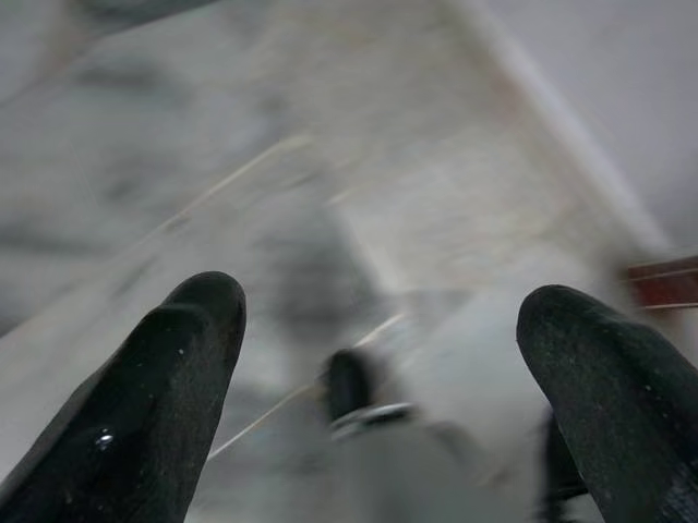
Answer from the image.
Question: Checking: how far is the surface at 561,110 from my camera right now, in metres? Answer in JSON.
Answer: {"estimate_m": 0.63}

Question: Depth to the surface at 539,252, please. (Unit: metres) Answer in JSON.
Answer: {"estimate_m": 0.68}

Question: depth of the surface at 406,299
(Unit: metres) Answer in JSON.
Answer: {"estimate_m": 0.66}

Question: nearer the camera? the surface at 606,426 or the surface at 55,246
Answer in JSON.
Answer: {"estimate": "surface at 606,426"}

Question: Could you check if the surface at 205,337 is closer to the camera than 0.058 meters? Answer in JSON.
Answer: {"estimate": false}

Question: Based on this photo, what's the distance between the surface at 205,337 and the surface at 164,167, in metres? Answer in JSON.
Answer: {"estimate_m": 0.77}

